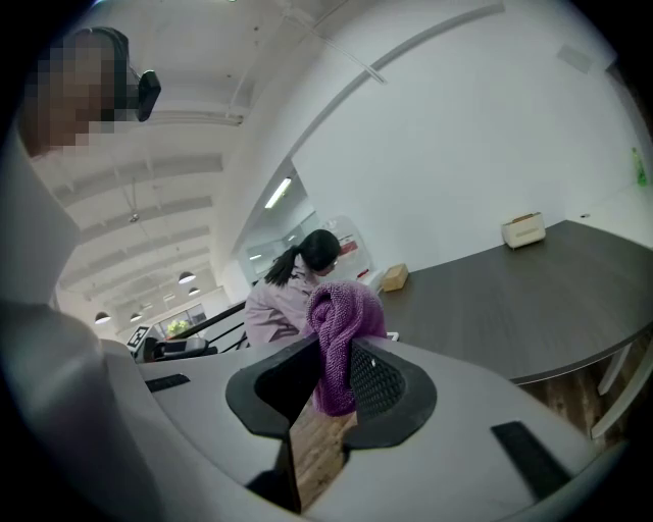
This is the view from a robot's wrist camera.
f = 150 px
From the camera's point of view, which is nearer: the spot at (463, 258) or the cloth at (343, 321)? The cloth at (343, 321)
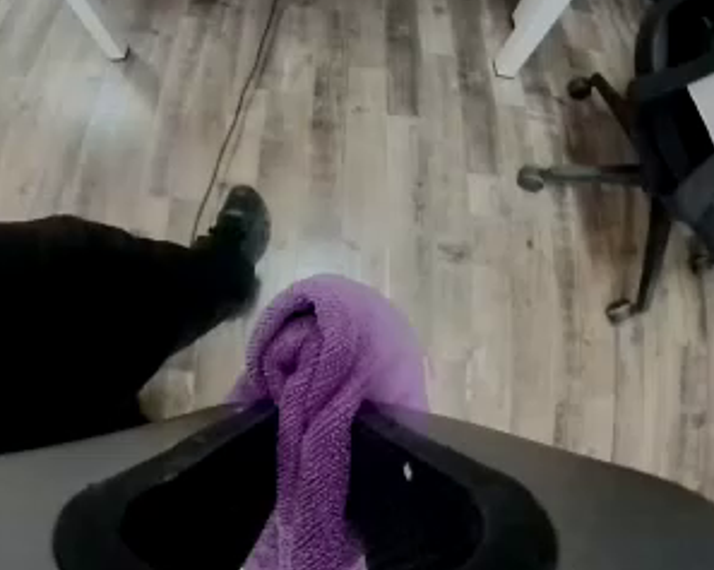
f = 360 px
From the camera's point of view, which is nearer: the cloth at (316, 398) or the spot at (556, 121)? The cloth at (316, 398)
